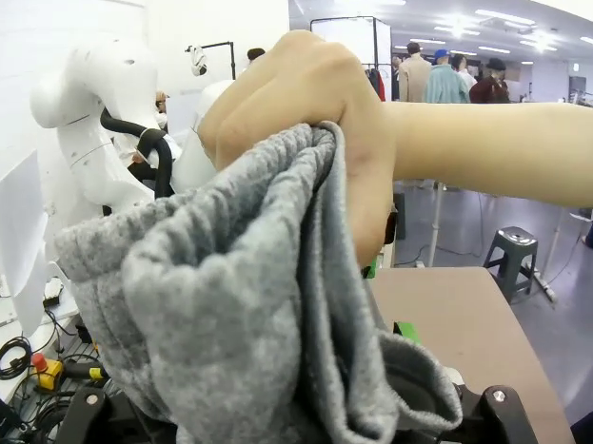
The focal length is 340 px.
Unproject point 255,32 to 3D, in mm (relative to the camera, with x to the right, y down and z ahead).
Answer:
(-464, -2167, 3528)

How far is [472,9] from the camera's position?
4248 mm

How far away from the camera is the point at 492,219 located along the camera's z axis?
317.7 centimetres

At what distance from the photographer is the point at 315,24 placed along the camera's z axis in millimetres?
4195

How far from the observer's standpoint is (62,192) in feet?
8.529

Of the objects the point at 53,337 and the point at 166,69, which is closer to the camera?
the point at 53,337

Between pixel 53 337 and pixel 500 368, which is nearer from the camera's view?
pixel 500 368

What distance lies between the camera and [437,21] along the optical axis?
4.886 m

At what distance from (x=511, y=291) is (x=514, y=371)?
5.877 ft

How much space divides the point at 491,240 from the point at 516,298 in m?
0.872

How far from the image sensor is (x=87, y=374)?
67.2cm

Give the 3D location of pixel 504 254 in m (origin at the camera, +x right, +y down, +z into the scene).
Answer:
(1.592, 0.236, 2.316)

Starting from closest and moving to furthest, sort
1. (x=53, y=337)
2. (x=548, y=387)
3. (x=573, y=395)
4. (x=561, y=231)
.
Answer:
1. (x=548, y=387)
2. (x=53, y=337)
3. (x=573, y=395)
4. (x=561, y=231)

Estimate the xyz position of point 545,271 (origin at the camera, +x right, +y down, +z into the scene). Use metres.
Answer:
(1.871, 0.353, 2.098)

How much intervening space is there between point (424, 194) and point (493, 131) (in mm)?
3920

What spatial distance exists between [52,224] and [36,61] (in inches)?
55.80

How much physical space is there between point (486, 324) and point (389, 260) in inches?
52.16

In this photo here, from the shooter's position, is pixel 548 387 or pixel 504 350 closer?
pixel 548 387

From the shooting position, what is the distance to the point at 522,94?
17.159 feet

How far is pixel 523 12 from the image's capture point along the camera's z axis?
3.947m

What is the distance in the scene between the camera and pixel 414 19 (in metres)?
4.924

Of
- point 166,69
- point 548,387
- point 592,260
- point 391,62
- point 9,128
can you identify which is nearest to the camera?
point 548,387

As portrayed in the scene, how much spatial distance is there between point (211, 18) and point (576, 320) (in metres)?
4.510
